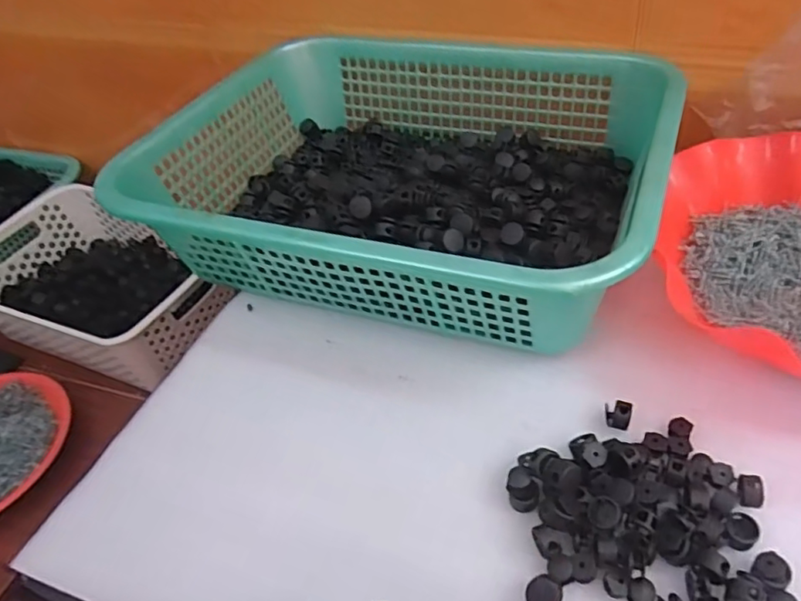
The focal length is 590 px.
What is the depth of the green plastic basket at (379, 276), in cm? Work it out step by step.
Edge pixels: (120, 151), (648, 258)
Real span ≈ 42.8 cm
Apparent span = sqrt((648 - 120)^2 + (258 - 151)^2) = 539 px
Depth = focal length * real span / apparent span = 590 * 42.8 / 539 = 46.8 cm
